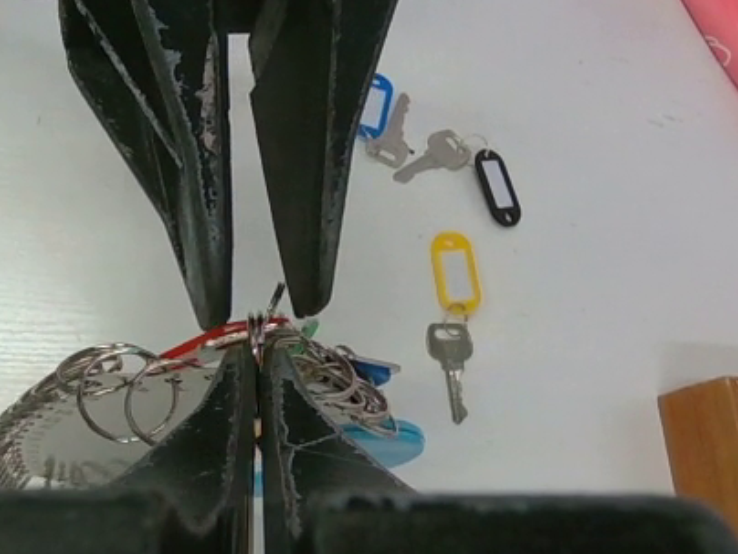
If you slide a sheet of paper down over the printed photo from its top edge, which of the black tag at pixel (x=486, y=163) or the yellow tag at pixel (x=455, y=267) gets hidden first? The black tag
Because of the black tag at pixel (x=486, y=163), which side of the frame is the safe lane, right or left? Left
